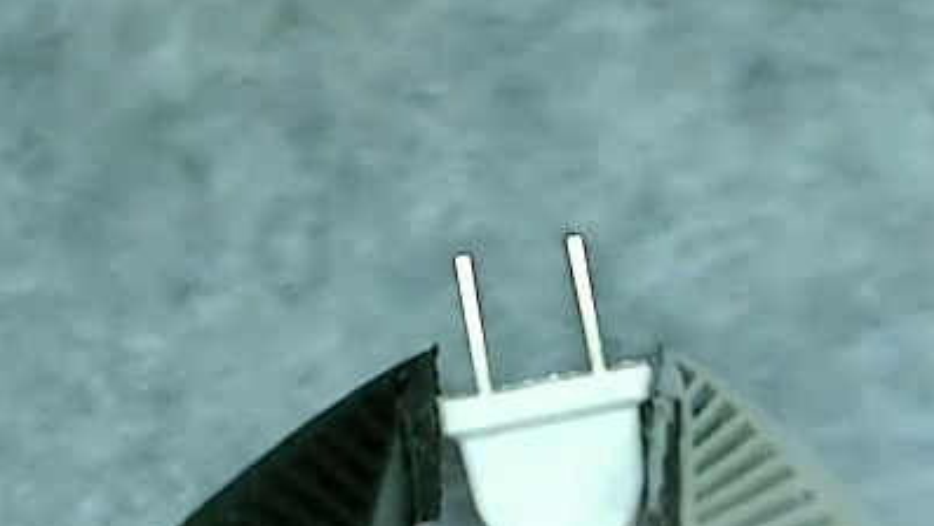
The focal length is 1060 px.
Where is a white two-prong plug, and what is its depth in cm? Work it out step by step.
Position in the image: (559, 487)
Endpoints: (471, 487), (642, 490)
Size in pixels = sqrt((642 - 471)^2 + (490 - 487)^2) = 171 px
Physical size ≈ 1.8 cm
Depth = focal length * physical size / size in pixels = 1060 * 1.8 / 171 = 11.2 cm
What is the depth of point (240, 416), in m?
0.12
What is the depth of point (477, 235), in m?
0.11
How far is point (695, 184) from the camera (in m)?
0.10
